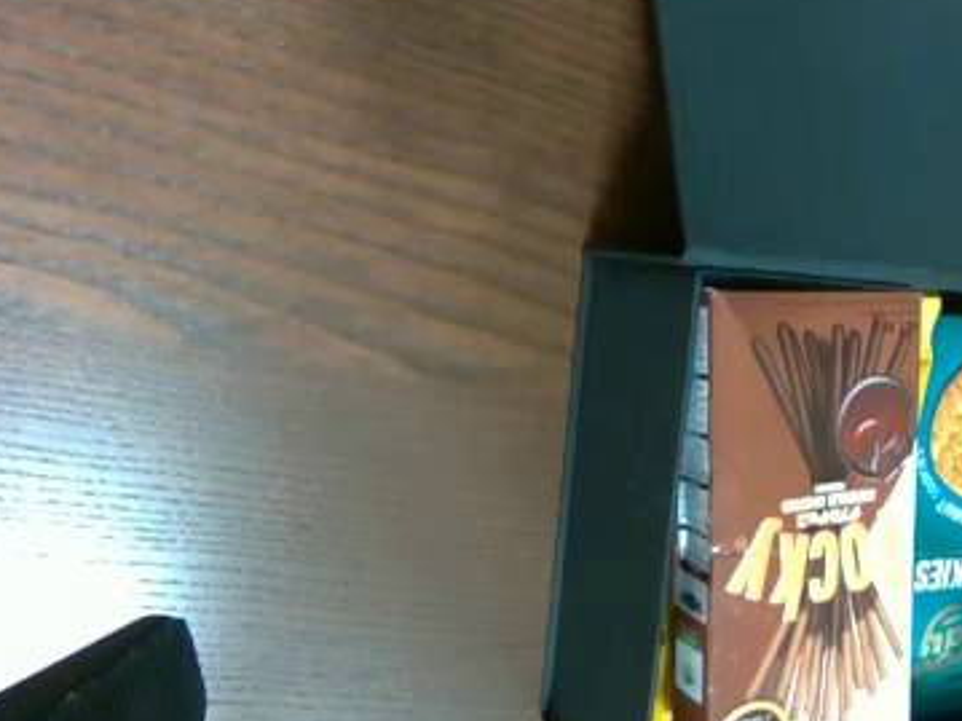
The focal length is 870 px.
Please state the horizontal and vertical adjustment that aligns the gripper's axis with the box near (909, 146). 10.3 centimetres right; 1.0 centimetres up.
What's the approach-axis offset to the box near (909, 146) from the fingertips? 21.1 centimetres.
